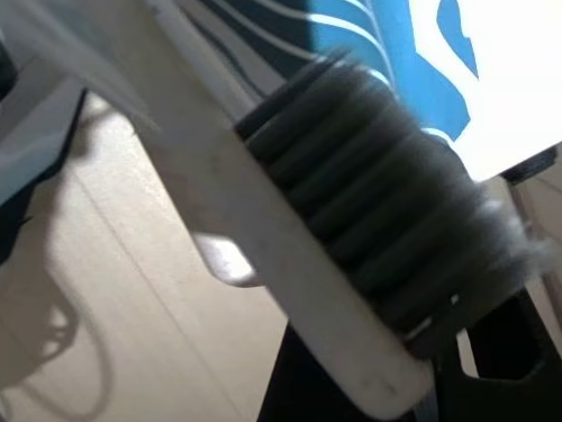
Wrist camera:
Could you check which is nearer to the camera, point 33,253 or point 35,149?
point 35,149
What's the straight distance from point 245,386 over to point 59,138 (inches)? No need to be exact.
about 22 inches
Where along the depth axis is point 245,386, counting from the camera (inches)? No need to be exact.
about 46 inches
Camera distance of point 24,322 (inches)? No need to be exact.
about 42 inches
Depth-wise, point 50,93 or point 153,279: which comes first?
point 50,93
Compute the depth of point 59,138 in camera coordinates. I need it in inches. No need to be exact.
about 30 inches
